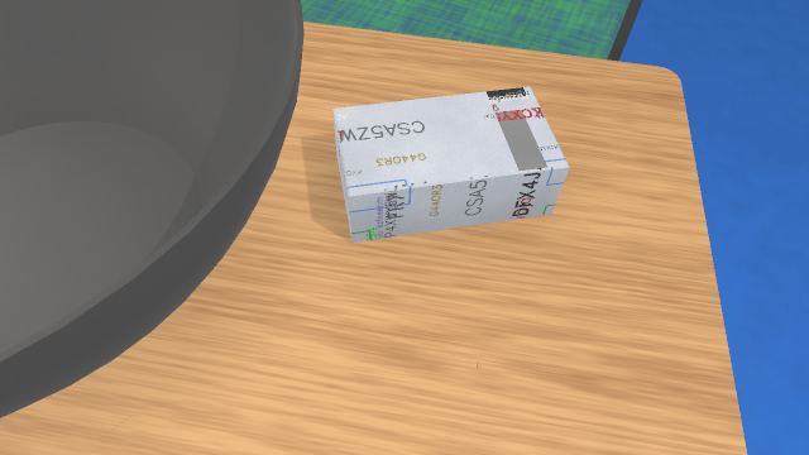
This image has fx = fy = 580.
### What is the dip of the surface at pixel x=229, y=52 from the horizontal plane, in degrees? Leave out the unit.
60

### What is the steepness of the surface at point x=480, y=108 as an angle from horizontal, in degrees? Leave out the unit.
0

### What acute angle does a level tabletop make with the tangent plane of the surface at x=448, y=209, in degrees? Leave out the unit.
90

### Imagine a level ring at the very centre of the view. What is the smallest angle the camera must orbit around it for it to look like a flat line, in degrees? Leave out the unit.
54

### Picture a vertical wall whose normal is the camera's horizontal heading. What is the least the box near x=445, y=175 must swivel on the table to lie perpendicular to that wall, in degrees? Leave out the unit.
77

